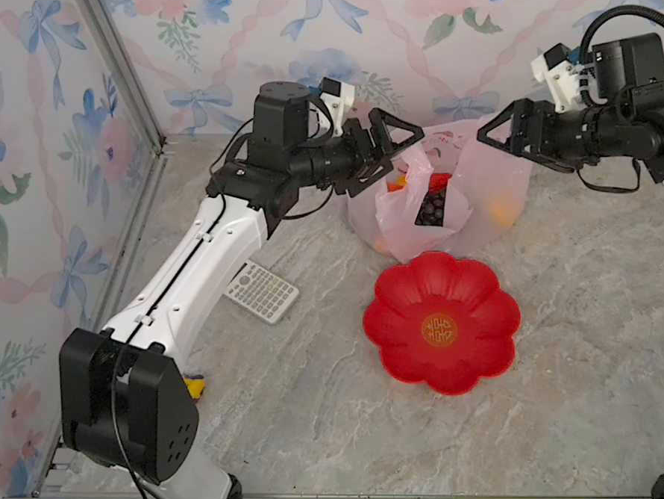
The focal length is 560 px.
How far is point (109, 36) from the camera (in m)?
1.044
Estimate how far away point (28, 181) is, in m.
0.840
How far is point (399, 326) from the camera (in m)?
0.955
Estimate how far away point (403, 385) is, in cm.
87.4
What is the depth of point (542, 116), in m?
0.648
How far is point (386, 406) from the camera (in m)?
0.874
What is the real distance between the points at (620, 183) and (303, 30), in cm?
72.3
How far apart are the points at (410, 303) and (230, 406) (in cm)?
33.9
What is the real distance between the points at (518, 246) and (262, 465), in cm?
58.4
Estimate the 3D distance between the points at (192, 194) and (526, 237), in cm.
67.9
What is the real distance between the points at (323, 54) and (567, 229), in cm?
59.7
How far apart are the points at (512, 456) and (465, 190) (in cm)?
42.2
